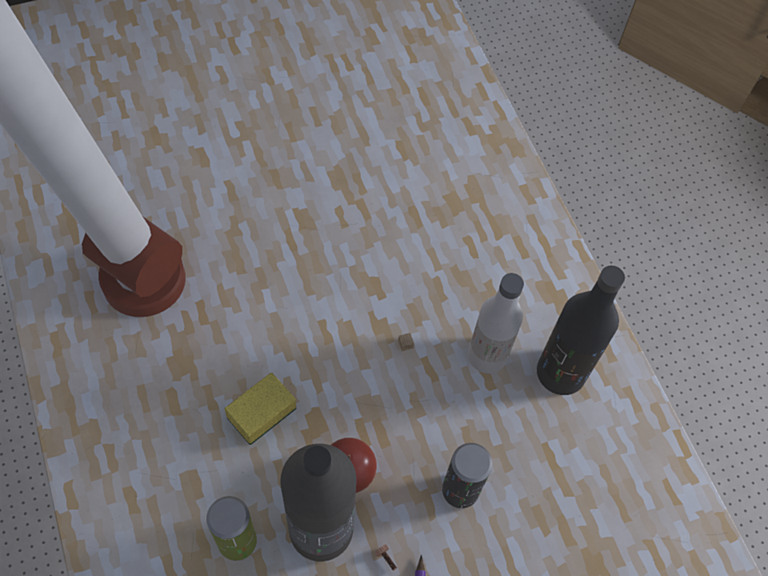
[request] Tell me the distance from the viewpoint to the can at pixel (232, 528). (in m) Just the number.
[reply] 1.2
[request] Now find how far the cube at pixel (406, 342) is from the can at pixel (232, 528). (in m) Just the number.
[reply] 0.4
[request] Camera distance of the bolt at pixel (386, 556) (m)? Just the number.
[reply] 1.3
